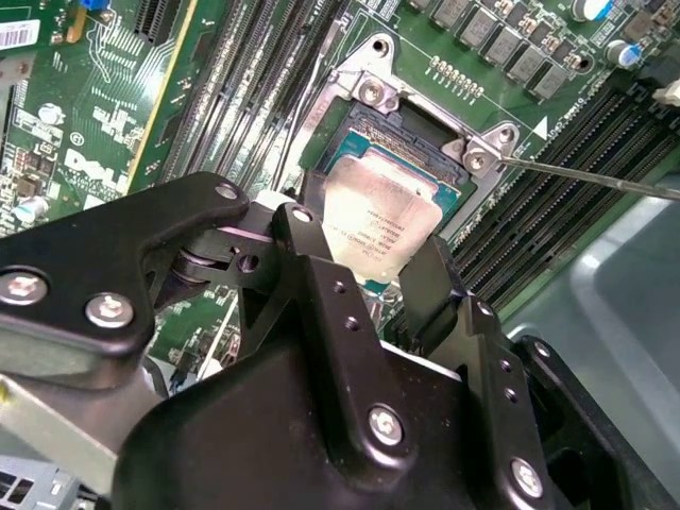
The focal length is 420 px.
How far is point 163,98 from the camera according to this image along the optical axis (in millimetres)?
122

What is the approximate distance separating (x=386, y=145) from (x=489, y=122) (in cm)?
3.8

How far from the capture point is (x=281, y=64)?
0.472 ft

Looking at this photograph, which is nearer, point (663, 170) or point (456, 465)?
point (456, 465)

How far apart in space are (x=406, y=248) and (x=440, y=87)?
0.058 metres

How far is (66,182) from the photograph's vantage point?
0.567 ft

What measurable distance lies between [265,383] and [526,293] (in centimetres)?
15.7

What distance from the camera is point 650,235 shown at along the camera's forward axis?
0.162 metres

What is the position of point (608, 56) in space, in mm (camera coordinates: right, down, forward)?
(90, -65, 138)

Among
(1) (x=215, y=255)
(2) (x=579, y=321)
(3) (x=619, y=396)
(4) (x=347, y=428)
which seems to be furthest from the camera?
(2) (x=579, y=321)

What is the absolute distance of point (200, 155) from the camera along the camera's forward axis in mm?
161

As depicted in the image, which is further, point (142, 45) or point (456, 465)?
point (142, 45)

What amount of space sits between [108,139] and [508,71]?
0.149 metres

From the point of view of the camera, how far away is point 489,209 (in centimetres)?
17.1

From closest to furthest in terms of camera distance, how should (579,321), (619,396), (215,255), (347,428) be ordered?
(347,428) < (215,255) < (619,396) < (579,321)

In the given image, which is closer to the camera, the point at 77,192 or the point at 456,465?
the point at 456,465

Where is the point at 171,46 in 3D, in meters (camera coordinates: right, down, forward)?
(-0.058, -0.071, 0.144)

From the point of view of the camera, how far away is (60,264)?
2.60 inches

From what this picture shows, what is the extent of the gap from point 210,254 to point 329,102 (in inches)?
3.03

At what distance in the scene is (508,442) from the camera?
0.074m

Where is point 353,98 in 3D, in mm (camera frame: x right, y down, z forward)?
(5, -55, 151)

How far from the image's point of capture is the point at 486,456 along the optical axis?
71 mm
